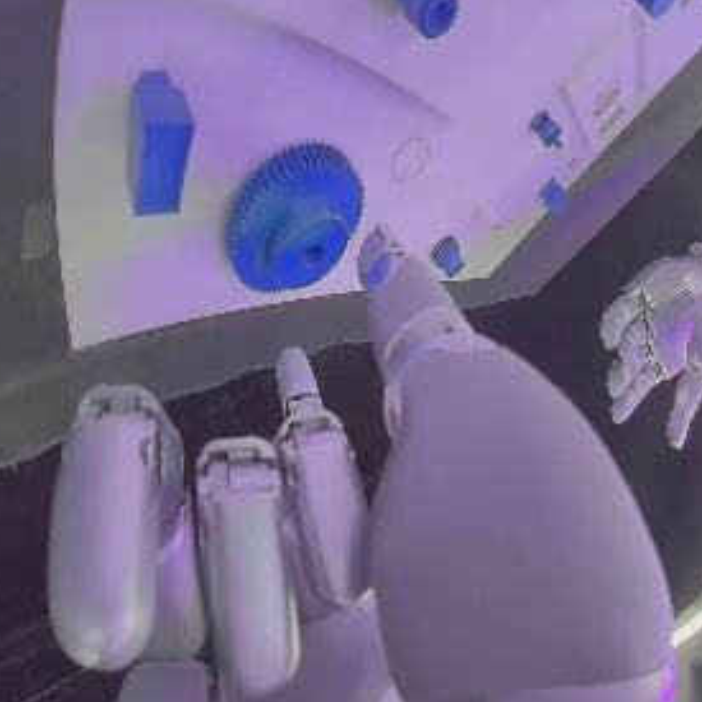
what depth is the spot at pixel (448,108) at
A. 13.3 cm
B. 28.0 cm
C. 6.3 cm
A
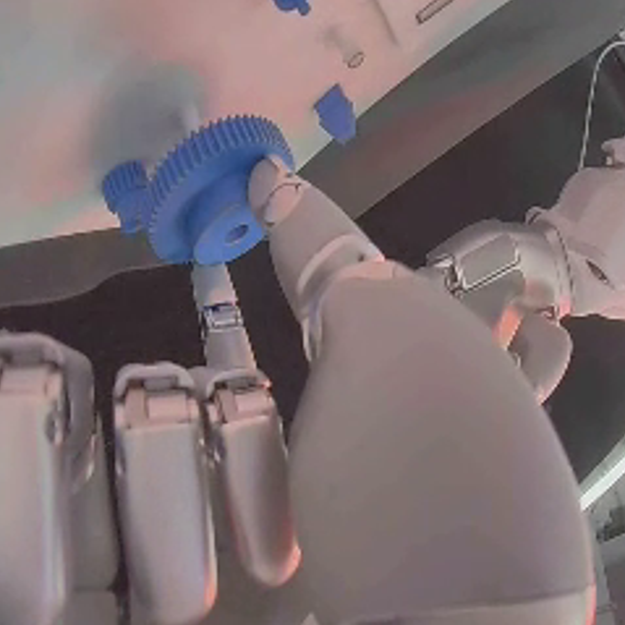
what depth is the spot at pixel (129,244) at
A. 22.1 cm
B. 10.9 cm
A
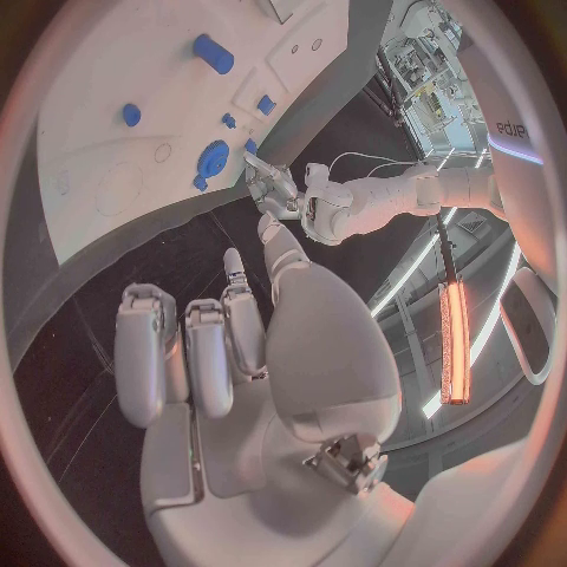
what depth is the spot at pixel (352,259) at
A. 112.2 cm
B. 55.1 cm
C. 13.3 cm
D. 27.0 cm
A
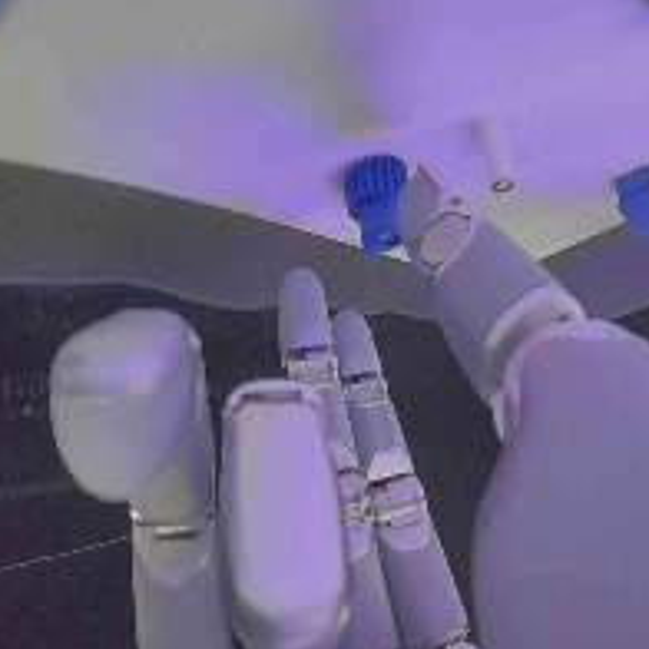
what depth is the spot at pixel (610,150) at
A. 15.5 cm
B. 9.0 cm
A
